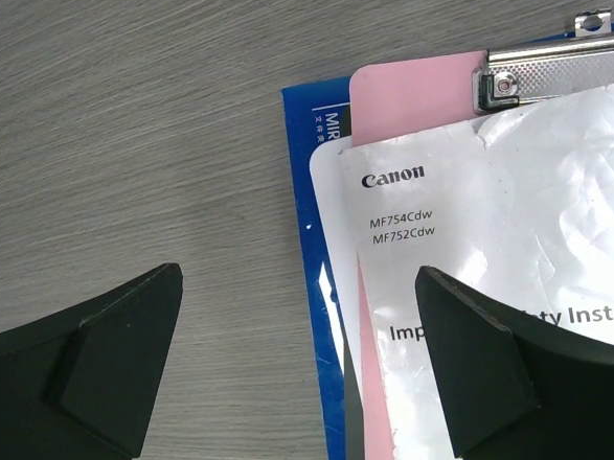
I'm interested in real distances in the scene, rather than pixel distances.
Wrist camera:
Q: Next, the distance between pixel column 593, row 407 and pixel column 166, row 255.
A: The distance is about 9.8 inches.
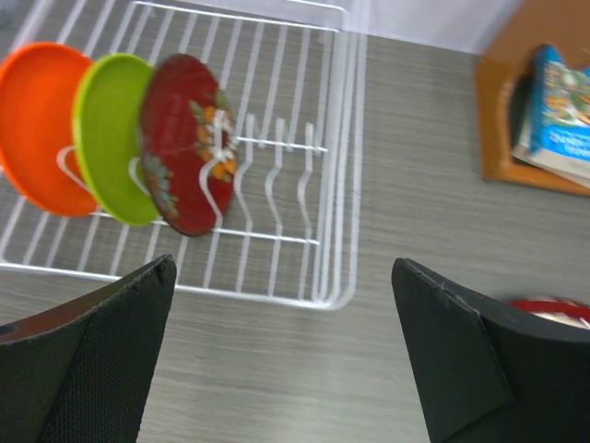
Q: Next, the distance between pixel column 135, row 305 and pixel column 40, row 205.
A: The distance is about 9.3 inches.
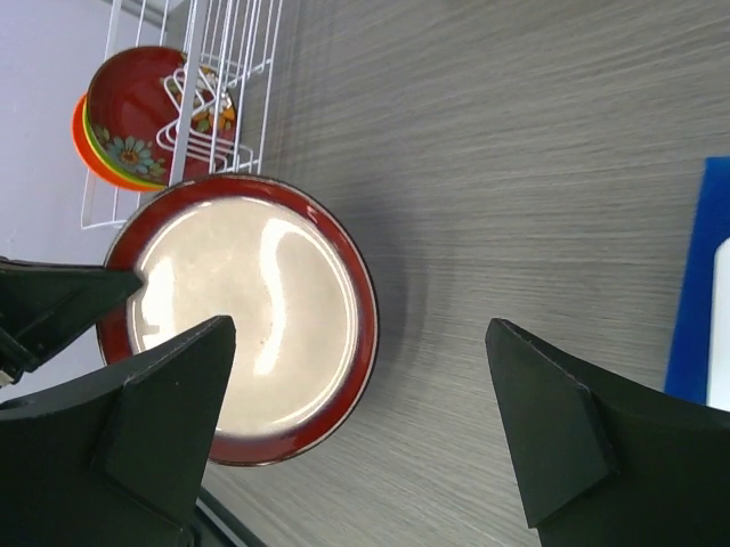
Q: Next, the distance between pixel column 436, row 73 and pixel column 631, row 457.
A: The distance is about 12.7 inches.
